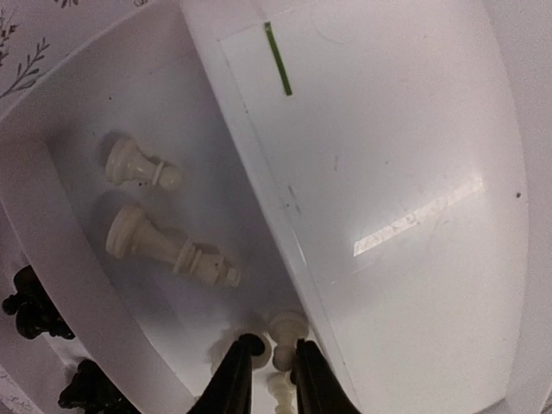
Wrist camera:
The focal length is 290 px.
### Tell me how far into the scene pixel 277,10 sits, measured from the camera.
8.0 centimetres

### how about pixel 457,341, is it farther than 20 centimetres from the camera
no

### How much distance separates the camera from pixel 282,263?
10.4 centimetres

